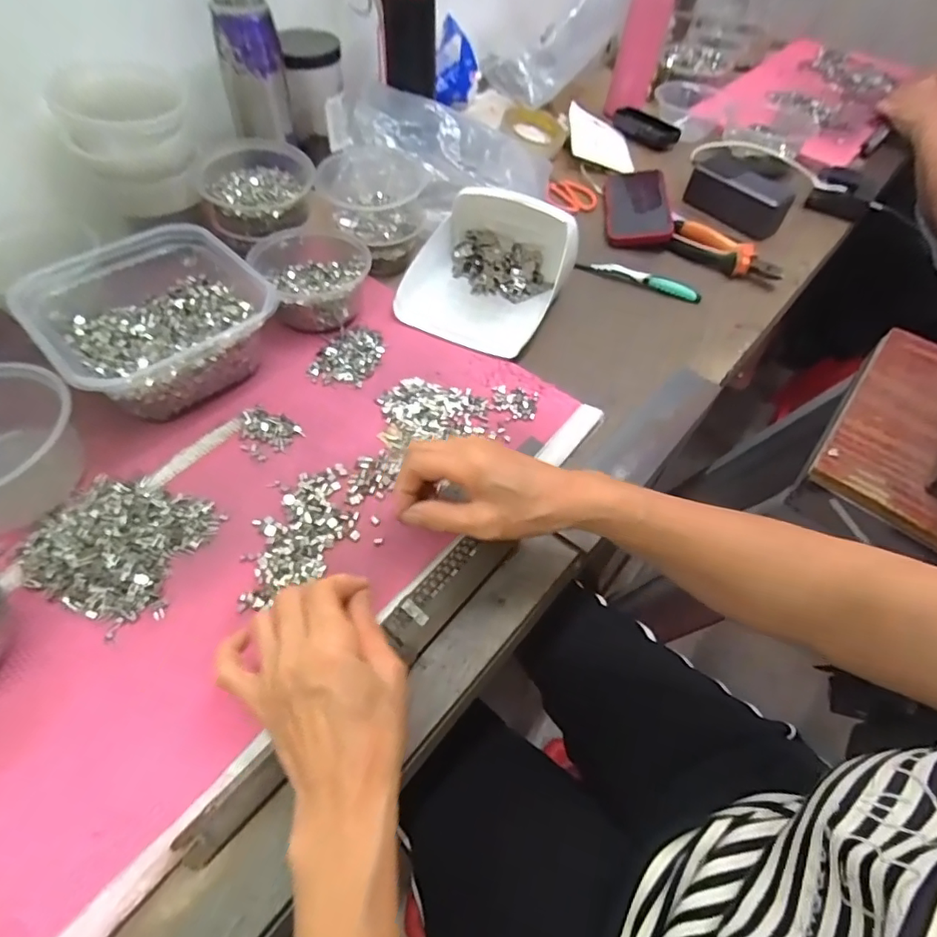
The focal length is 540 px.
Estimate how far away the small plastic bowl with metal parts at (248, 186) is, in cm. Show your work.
Opposite edges: (195, 182), (313, 182)
Physical size ≈ 12.6 cm
Size in pixels = 313 - 195 = 118 px
Depth = focal length × physical size / size in pixels = 540 × 12.6 / 118 = 57.7 cm
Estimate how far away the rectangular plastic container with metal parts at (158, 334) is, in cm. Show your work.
Opposite edges: (56, 371), (256, 270)
Physical size ≈ 20.0 cm
Size in pixels = √((256 - 56)² + (371 - 270)²) = 224 px
Depth = focal length × physical size / size in pixels = 540 × 20.0 / 224 = 48.2 cm
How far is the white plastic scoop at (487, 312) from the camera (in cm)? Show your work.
Opposite edges: (531, 197), (446, 340)
Physical size ≈ 17.7 cm
Size in pixels = √((531 - 446)² + (340 - 197)²) = 166 px
Depth = focal length × physical size / size in pixels = 540 × 17.7 / 166 = 57.6 cm
